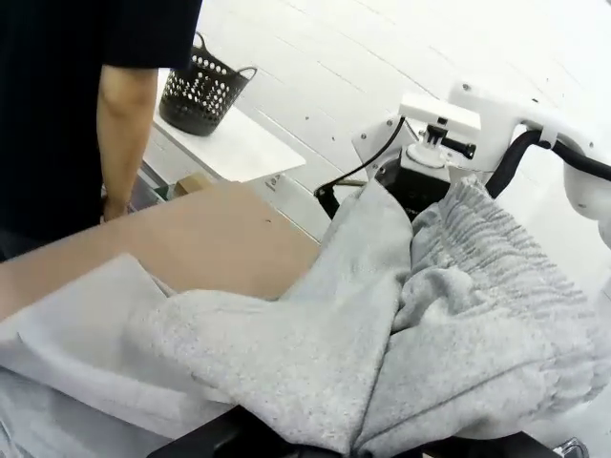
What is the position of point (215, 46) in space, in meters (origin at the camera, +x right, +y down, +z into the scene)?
(-0.494, -1.031, 1.665)

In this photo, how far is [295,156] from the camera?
1.248 m

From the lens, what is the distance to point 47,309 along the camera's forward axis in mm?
316

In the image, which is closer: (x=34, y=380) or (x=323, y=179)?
(x=34, y=380)

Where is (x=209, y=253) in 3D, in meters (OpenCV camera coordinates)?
(-0.162, 0.034, 0.572)

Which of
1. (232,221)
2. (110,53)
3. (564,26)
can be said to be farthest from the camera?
(564,26)

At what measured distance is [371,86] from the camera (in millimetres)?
1518

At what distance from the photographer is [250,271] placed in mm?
597

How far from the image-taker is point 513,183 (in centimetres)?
146.3

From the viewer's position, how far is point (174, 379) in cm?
35.7

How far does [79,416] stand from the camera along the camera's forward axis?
10.04 inches

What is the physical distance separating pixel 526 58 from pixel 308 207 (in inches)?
52.98

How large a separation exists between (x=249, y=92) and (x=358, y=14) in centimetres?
68.5

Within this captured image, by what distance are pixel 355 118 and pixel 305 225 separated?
0.600m

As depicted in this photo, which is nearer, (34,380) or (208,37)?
(34,380)

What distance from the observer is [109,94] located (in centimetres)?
33.7

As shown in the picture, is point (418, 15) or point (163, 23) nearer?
point (163, 23)

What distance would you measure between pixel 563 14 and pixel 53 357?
2.101 m

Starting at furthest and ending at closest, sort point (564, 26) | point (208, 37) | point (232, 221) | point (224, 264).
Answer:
point (208, 37) → point (564, 26) → point (232, 221) → point (224, 264)

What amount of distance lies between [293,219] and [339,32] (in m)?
0.988

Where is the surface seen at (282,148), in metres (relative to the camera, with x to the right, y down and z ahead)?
(-0.084, -0.313, 1.240)

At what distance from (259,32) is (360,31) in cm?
52.5

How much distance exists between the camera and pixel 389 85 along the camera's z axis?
1.500m
